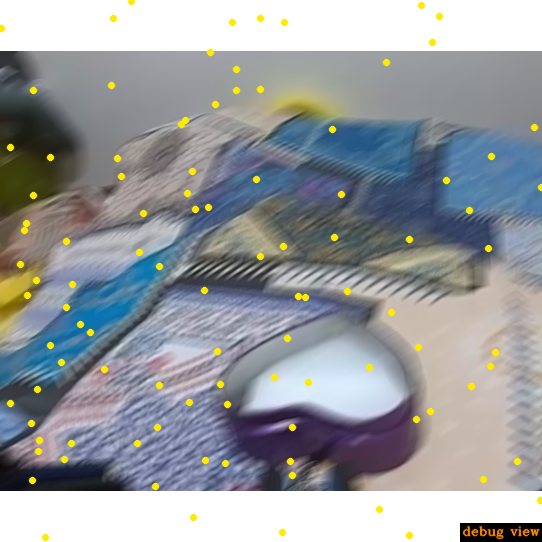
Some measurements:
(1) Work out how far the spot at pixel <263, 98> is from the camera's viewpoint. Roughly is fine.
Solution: About 1.5 metres.
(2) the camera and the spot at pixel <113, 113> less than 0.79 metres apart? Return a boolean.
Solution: false
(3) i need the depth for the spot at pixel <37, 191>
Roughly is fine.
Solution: It's 1.7 metres away.
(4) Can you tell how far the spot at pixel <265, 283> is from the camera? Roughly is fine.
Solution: Somewhere near 0.4 metres.
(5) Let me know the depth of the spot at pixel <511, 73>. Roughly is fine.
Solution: 1.2 metres, roughly.
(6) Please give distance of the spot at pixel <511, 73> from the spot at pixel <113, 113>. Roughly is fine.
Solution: ~1.4 metres
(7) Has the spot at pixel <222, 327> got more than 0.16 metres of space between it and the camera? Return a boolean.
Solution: true
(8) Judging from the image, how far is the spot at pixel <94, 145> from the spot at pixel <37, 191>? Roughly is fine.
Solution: Around 0.3 metres, point to point.
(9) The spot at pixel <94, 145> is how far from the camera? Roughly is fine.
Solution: The camera is 1.7 metres from the spot at pixel <94, 145>.
